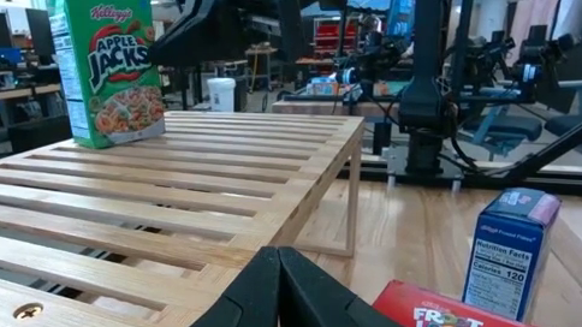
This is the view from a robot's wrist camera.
[request] Estimate how far from the lens the red box seen at column 450, row 322 is.
1: 0.176 m 2: 0.058 m 3: 0.101 m
[reply] 1: 0.176 m
[request] TCP to the green cereal box seen at column 102, row 30, side/vertical/depth components?
1: left by 0.123 m, up by 0.075 m, forward by 0.233 m 2: right by 0.123 m, down by 0.075 m, forward by 0.233 m 3: left by 0.123 m, down by 0.075 m, forward by 0.233 m 4: right by 0.123 m, up by 0.075 m, forward by 0.233 m
[reply] 1: left by 0.123 m, up by 0.075 m, forward by 0.233 m
[request] What left-right shift would put the TCP in line with the red box seen at column 450, row 322?
1: left by 0.083 m 2: right by 0.083 m
[reply] 2: right by 0.083 m
